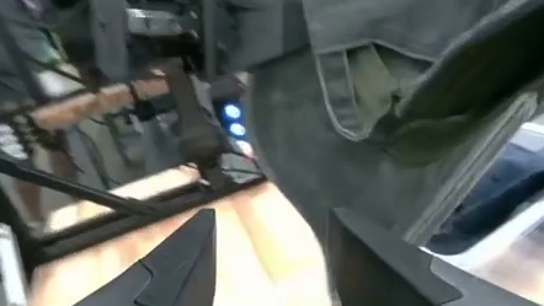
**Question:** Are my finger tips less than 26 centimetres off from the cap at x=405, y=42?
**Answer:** Yes

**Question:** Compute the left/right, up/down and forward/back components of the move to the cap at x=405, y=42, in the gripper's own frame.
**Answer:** 6.7 centimetres to the right, 4.2 centimetres up, 10.4 centimetres forward

